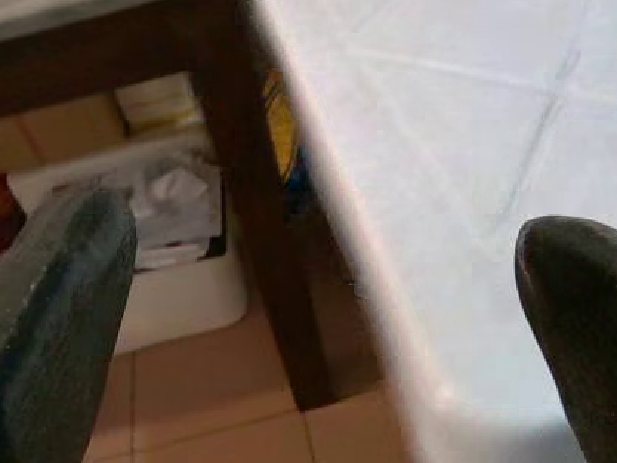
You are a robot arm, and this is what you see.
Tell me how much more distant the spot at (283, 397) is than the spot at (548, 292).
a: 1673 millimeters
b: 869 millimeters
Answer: b
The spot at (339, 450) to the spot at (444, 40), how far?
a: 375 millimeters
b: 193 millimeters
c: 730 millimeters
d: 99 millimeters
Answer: c
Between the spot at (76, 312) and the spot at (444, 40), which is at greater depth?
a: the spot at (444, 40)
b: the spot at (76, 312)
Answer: a
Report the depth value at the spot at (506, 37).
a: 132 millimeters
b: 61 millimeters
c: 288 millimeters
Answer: c
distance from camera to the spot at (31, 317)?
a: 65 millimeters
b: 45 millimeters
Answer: a
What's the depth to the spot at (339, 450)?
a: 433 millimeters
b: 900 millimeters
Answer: b
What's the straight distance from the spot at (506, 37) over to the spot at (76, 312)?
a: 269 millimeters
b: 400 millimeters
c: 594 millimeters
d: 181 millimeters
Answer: a
